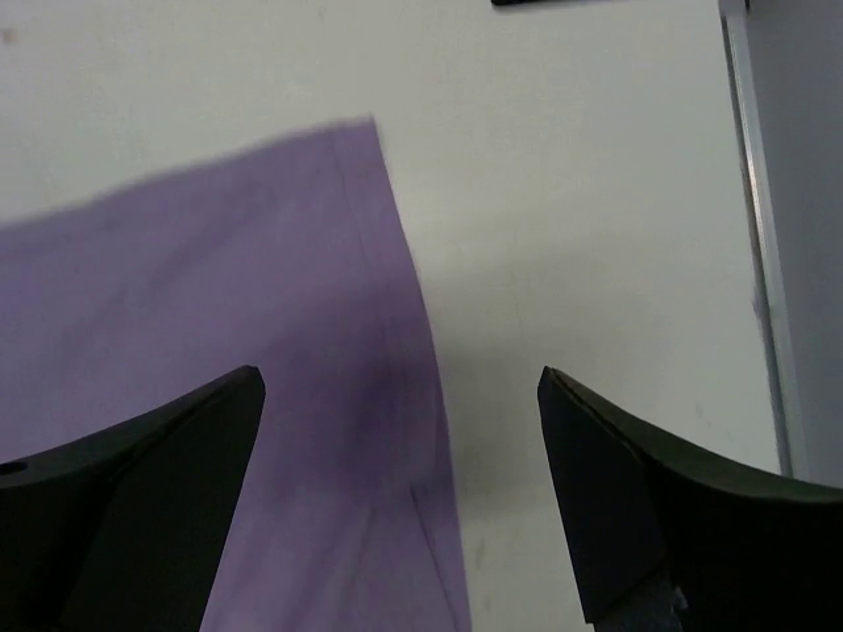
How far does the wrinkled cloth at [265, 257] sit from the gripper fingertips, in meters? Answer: 0.112 meters, roughly.
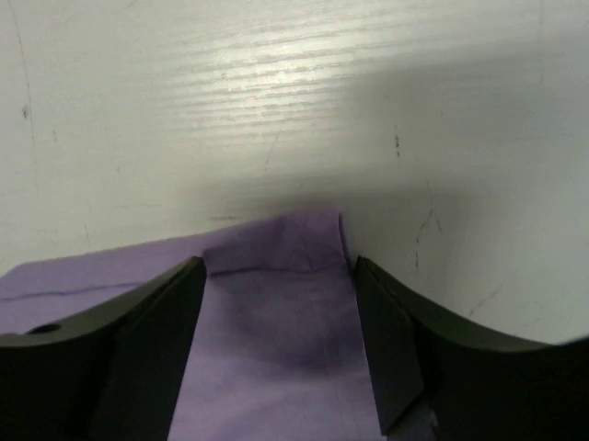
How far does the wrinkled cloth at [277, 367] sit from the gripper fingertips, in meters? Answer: 0.059 meters, roughly.
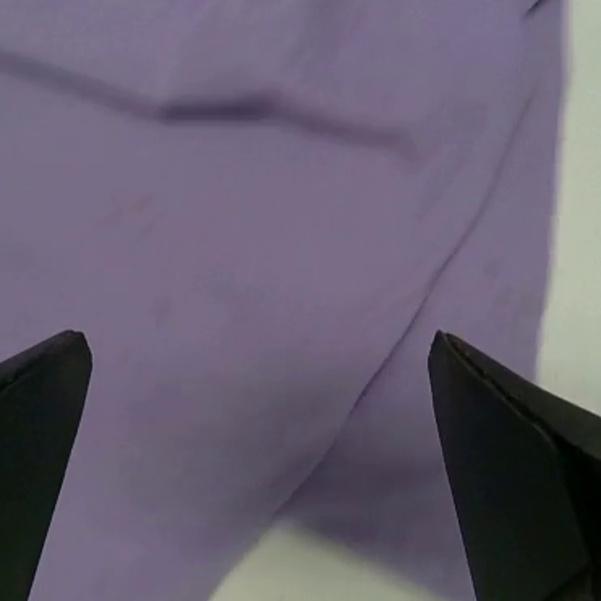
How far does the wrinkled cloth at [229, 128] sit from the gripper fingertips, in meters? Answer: 0.199 meters, roughly.
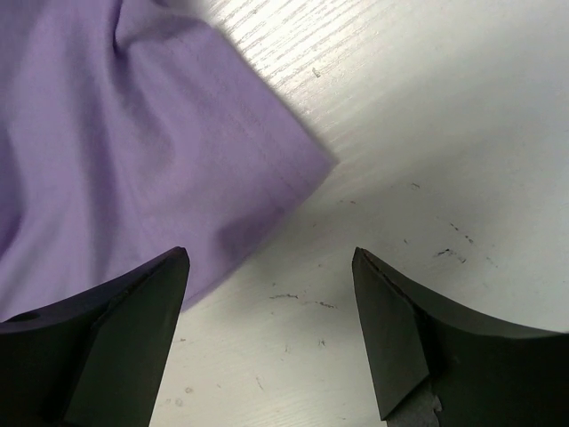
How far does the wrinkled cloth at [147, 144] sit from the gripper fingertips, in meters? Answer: 0.082 meters, roughly.
